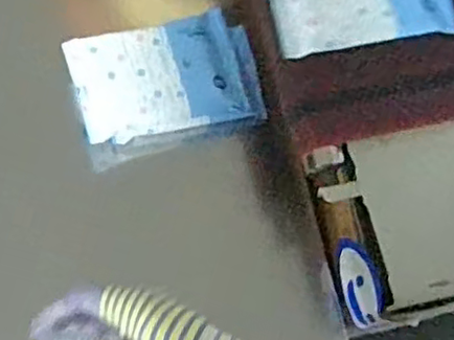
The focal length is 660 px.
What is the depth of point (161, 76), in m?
0.519
